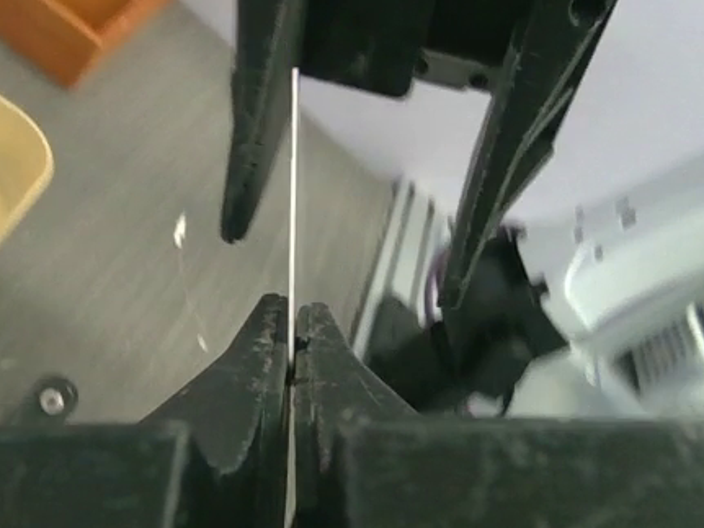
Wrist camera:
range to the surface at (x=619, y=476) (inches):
1.3
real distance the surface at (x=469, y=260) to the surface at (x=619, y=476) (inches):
6.0
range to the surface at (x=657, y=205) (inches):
16.6
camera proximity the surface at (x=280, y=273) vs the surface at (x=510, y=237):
surface at (x=510, y=237)
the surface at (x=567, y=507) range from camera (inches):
1.3
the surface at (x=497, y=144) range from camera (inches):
6.9
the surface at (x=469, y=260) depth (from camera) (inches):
7.3
